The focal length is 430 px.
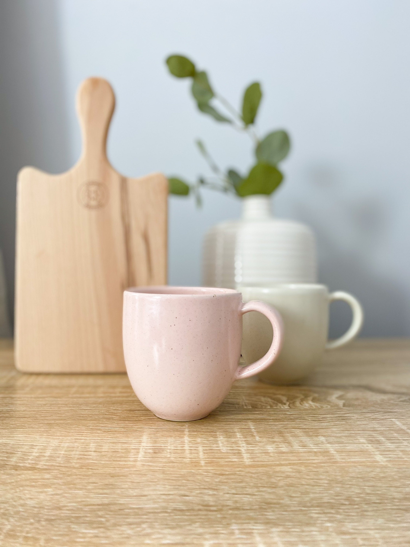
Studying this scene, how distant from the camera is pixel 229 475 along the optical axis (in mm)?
314

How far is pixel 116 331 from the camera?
57 centimetres

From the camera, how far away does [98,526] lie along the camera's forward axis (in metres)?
0.26

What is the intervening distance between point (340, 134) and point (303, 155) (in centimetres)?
9

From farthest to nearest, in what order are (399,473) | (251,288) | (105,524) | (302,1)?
(302,1) → (251,288) → (399,473) → (105,524)

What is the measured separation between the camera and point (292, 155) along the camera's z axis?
967 millimetres

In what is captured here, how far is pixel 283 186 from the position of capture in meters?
0.97

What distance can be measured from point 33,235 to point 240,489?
0.42 meters

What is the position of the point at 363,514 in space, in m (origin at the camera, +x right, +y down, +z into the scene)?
(0.10, 0.15, 0.27)

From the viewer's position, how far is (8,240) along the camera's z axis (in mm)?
923

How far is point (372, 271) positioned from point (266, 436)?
701 mm

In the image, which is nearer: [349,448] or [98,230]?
[349,448]

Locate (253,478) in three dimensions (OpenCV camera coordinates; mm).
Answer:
(36, 149, 312)

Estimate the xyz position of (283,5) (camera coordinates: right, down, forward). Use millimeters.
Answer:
(172, -584, 934)

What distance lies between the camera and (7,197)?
0.92 metres

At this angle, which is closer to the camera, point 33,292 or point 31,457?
point 31,457

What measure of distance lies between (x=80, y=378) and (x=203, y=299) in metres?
0.26

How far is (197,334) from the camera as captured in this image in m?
0.39

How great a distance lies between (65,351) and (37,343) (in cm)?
4

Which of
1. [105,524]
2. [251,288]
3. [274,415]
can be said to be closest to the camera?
[105,524]

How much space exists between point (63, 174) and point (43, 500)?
41 cm

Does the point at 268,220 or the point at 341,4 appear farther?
the point at 341,4

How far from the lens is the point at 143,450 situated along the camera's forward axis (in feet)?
1.15
